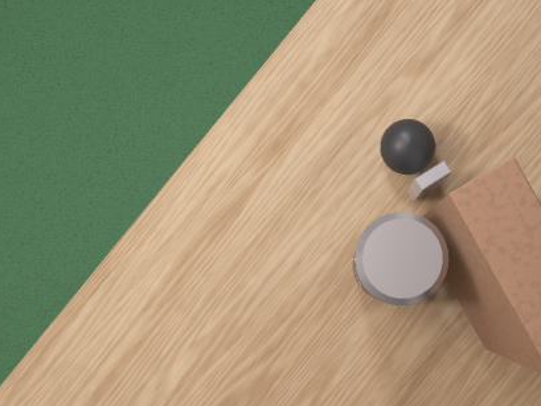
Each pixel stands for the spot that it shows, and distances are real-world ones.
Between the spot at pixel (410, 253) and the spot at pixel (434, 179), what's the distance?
9.2 cm

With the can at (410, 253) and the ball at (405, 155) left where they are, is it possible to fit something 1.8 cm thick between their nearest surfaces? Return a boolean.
true

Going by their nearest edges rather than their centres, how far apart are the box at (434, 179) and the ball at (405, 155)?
0.5 cm

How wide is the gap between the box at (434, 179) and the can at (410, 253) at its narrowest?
2.4 cm

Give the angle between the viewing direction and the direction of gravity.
9°

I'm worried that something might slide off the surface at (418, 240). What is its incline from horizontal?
0°

